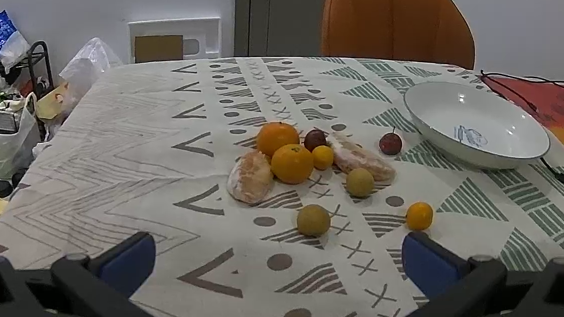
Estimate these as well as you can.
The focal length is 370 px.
Test: the dull yellow-brown round fruit at (311,219) width greater than 4 centimeters? (Y/N) N
Find which of the dark red fruit at (389,143) and the white plate lies farther from the camera. I'd go with the white plate.
